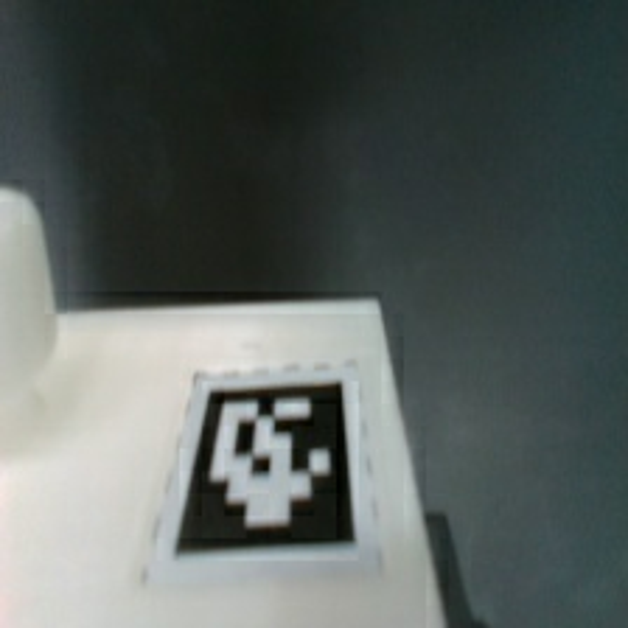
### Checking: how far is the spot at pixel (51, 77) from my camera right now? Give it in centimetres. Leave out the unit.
12.0

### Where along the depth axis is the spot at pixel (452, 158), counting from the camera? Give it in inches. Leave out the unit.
5.1

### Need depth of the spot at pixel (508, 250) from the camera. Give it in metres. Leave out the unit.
0.137

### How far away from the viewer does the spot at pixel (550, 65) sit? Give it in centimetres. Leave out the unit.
12.6

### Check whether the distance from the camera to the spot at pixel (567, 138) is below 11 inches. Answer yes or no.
Yes.

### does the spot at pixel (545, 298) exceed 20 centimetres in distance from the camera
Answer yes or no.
No.

